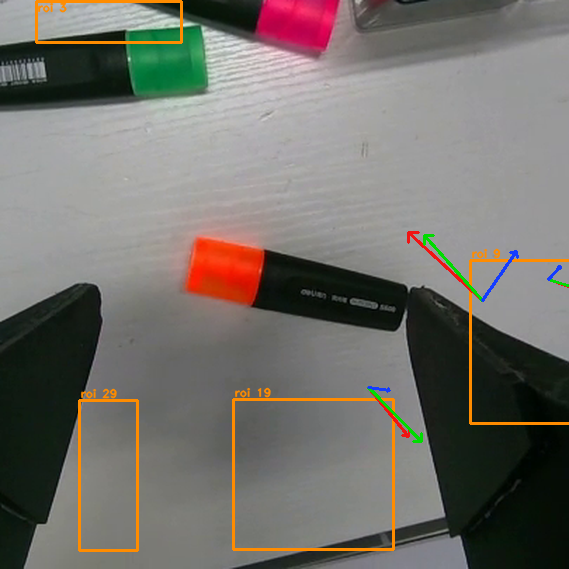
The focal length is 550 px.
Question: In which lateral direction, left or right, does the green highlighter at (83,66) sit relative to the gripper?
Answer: left

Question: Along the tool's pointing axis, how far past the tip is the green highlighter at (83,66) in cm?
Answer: 11.8 cm

